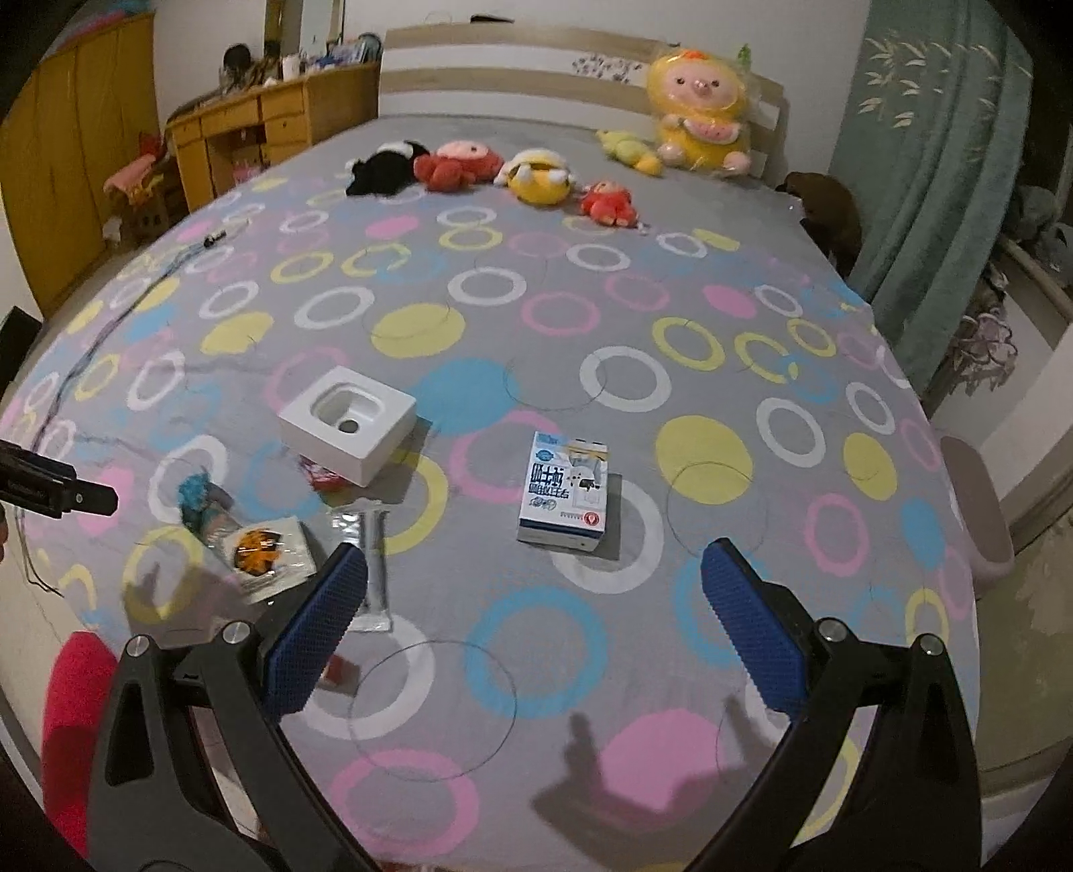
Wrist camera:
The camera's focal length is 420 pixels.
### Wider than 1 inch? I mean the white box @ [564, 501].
Yes.

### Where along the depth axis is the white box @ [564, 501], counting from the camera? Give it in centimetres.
30.2 centimetres.

